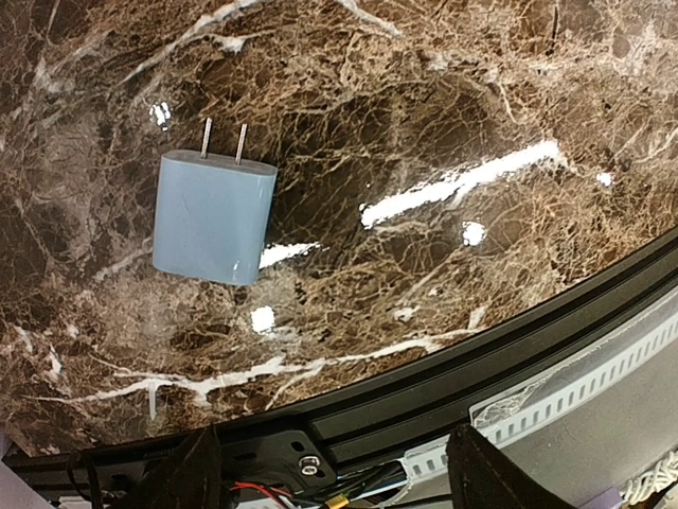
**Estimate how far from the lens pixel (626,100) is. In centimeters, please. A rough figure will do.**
14 centimeters or so.

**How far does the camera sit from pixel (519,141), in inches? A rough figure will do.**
That's 6 inches.

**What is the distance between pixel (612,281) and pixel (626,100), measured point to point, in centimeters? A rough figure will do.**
Straight line: 11 centimeters.

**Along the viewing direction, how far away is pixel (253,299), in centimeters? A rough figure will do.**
It's about 16 centimeters away.

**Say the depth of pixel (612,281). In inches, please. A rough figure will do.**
Roughly 7 inches.

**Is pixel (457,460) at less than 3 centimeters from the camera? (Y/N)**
N

